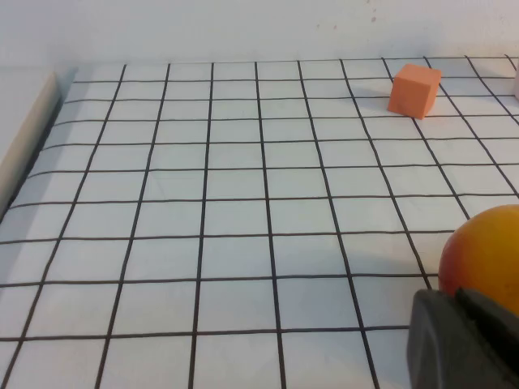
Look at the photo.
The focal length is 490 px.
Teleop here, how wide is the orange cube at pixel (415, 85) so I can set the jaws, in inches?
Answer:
1.7 in
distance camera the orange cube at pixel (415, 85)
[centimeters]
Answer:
48.1 cm
